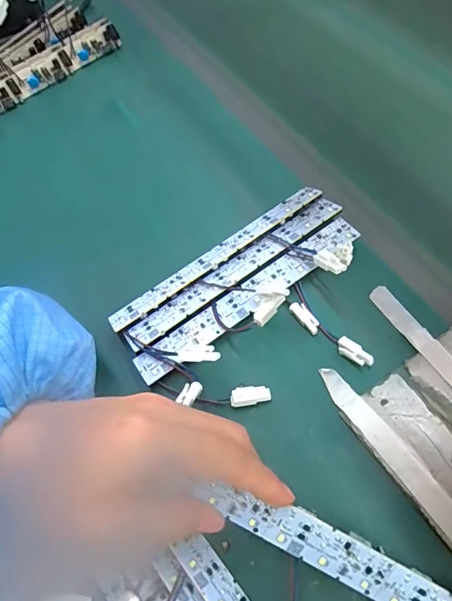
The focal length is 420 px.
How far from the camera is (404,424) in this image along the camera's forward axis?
0.858 feet

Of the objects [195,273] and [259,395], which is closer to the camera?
[259,395]

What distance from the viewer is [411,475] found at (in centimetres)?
24.7

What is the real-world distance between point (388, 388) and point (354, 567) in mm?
107

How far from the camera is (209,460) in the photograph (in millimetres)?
199

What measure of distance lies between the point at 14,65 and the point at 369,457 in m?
0.535

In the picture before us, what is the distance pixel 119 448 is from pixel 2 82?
443mm

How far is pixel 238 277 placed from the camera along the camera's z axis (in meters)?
0.314

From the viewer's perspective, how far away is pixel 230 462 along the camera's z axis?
0.201 metres

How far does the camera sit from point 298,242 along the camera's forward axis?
12.70 inches

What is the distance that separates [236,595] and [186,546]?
0.120 ft

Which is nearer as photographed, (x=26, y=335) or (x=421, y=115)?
(x=26, y=335)

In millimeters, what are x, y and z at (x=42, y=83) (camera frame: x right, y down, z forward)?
(-204, -243, 481)

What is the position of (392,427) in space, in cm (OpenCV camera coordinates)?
(10.6, 8.0, 26.1)

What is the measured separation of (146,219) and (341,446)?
0.519m

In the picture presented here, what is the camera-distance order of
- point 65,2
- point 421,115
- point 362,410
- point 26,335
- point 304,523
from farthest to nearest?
point 65,2, point 421,115, point 362,410, point 26,335, point 304,523

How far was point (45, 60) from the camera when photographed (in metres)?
0.469

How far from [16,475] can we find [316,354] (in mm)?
190

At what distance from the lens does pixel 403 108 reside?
430 millimetres

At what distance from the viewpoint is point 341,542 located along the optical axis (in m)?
0.212

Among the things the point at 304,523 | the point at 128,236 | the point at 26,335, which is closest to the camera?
the point at 304,523

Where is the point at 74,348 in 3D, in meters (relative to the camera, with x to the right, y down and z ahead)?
(-0.088, 0.028, 0.252)

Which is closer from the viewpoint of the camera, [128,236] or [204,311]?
[204,311]
